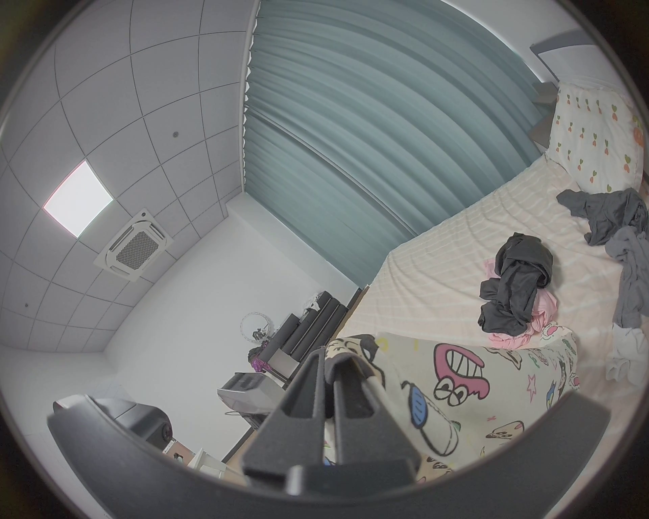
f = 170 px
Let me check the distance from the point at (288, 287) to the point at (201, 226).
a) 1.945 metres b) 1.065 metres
a)
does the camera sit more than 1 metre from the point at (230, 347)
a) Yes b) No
a)
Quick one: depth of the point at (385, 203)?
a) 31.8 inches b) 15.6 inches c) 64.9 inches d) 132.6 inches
c)
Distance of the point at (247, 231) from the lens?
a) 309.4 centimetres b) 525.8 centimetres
a)
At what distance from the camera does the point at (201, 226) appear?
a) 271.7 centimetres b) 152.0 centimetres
a)
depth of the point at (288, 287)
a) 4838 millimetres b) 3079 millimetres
b)
